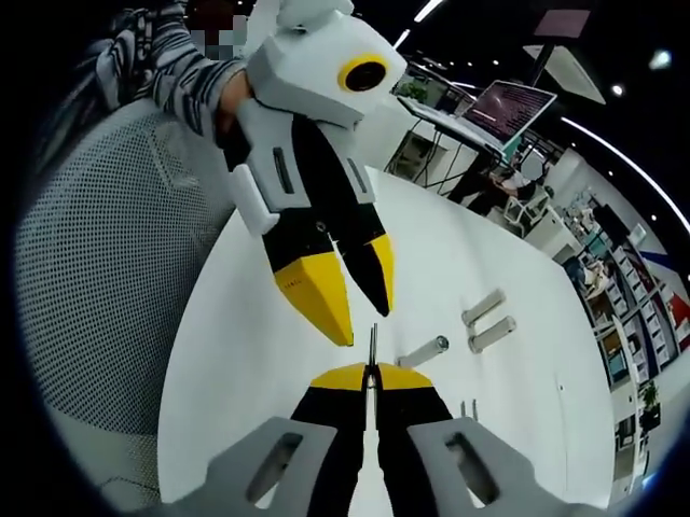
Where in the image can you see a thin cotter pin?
[372,349]

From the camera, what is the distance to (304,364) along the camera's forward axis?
0.576 ft

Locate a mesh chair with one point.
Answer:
(109,270)

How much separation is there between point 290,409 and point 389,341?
0.389 ft

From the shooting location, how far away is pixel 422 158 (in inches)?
85.18

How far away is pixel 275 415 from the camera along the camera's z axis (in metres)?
0.138

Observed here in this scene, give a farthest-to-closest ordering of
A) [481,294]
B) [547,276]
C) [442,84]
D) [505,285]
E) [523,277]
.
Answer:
1. [442,84]
2. [547,276]
3. [523,277]
4. [505,285]
5. [481,294]

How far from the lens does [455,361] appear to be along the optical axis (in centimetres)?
23.3

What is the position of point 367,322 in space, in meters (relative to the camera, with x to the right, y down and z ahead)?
(0.008, 0.060, 0.226)

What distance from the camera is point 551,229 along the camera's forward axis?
2.324 meters

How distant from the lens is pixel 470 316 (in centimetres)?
27.3

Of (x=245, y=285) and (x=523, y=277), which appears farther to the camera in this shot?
(x=523, y=277)

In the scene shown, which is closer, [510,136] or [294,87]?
[294,87]

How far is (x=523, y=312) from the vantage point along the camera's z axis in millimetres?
358

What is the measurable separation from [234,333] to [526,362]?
16.21 inches

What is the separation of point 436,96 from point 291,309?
5219mm

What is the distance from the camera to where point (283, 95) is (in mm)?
86

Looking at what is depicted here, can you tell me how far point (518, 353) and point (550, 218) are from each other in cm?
333.6

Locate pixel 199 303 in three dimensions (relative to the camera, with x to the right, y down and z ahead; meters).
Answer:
(-0.144, 0.036, 0.168)
